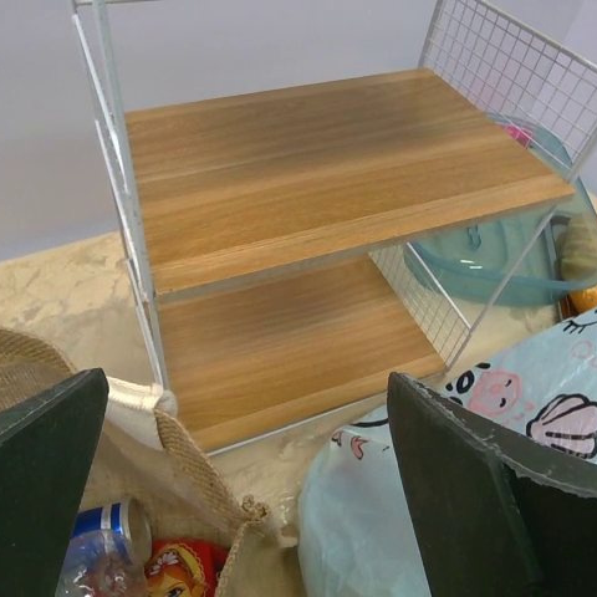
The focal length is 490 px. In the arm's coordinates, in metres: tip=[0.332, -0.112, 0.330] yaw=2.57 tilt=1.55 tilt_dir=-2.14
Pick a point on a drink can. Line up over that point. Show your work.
Drink can: pixel (112, 525)
Where the gripper would land: (242, 471)
Gap right in the picture ≈ -0.084 m
Gap up in the picture ≈ 0.016 m, after correcting for the viewing angle (in raw pixels, the point is below the landing spot)
Picture right, in the arm's axes = (cos(yaw), sin(yaw)) = (cos(2.57), sin(2.57)) = (-0.841, 0.541)
Picture up, in the arm's axes = (-sin(yaw), cos(yaw)) = (-0.541, -0.841)
Move = gap right × picture right + gap up × picture up = -0.084 × (-0.841, 0.541) + 0.016 × (-0.541, -0.841) = (0.062, -0.059) m
Target = tip + move = (0.332, -0.112) + (0.062, -0.059) = (0.394, -0.171) m
Distance to move = √(0.062² + (-0.059)²) = 0.086 m
Lined up before moving (within 0.02 m)? 0.086 ≥ 0.02, so no
